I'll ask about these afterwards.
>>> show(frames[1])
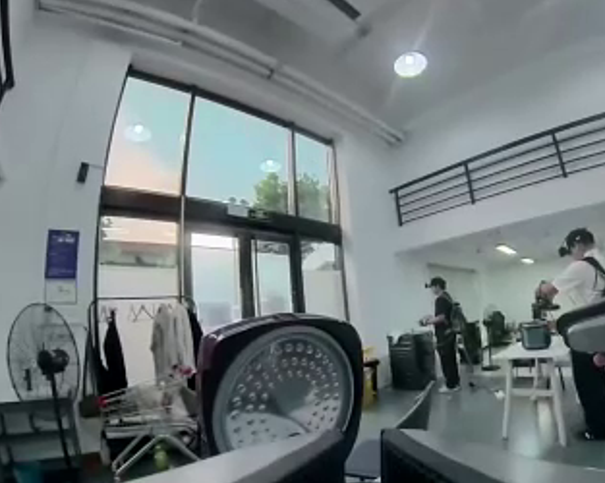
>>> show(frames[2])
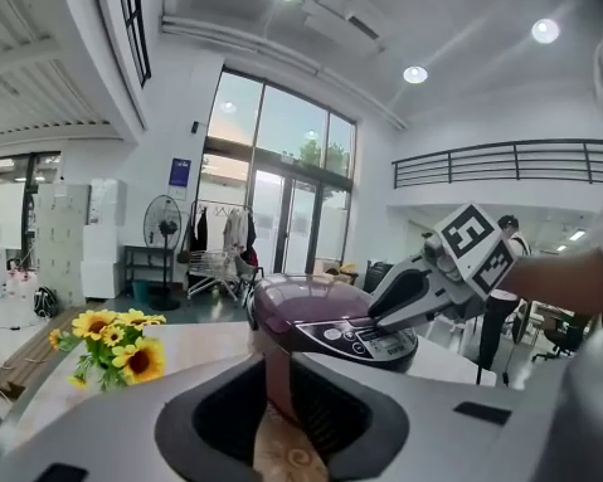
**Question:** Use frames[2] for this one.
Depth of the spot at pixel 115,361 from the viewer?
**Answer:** 0.16 m

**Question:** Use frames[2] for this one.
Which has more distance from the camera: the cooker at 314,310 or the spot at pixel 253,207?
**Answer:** the spot at pixel 253,207

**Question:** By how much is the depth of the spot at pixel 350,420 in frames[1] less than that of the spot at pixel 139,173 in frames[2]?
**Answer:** 1.85 m

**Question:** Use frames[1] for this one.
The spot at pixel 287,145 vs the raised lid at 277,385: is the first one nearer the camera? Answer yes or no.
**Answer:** no

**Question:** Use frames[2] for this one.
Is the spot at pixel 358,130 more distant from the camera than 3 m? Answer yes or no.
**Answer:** yes

